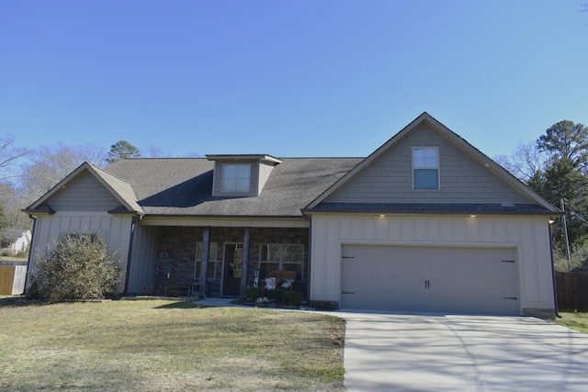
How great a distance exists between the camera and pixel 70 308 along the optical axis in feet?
38.9

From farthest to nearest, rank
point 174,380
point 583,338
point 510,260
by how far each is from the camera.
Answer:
point 510,260 → point 583,338 → point 174,380

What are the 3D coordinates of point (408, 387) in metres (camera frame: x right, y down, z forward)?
(1.46, 2.45, 5.34)

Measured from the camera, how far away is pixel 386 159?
1331 cm

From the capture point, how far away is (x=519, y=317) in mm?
11672

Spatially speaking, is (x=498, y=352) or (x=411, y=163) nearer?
(x=498, y=352)

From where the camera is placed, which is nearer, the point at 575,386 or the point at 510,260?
the point at 575,386

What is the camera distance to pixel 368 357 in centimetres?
675

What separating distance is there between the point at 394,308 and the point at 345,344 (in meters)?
5.46

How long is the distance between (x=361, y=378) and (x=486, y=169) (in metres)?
9.32

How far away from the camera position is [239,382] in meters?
5.25

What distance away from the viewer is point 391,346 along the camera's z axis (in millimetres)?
7562

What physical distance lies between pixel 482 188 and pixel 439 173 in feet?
4.34

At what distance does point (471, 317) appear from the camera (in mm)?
11344

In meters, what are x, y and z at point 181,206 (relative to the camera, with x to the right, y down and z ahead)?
(-4.18, 0.38, 15.55)

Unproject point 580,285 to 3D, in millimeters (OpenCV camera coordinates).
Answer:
(10352, 3224, 15148)

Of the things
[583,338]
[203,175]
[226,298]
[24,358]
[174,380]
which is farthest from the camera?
[203,175]

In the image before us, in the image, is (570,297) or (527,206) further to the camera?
(570,297)

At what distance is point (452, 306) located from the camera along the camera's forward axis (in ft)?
40.3

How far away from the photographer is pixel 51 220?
49.3 feet

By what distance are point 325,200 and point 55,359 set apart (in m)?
8.59

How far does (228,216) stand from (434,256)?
6889mm

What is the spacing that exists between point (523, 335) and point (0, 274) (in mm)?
18286
